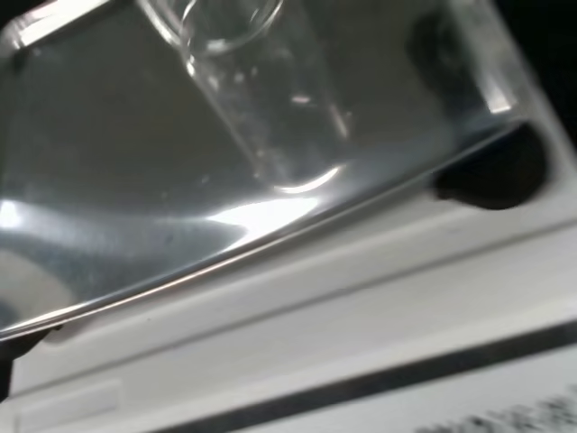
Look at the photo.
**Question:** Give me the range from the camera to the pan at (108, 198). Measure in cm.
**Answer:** 20.0 cm

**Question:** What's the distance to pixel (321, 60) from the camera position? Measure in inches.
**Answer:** 7.5 in

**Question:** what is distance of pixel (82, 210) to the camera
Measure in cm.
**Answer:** 20.2 cm

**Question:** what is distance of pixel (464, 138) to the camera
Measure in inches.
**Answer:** 6.1 in

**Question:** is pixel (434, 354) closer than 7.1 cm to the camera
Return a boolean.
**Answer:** false

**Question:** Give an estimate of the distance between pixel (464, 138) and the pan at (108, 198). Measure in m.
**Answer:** 0.124 m

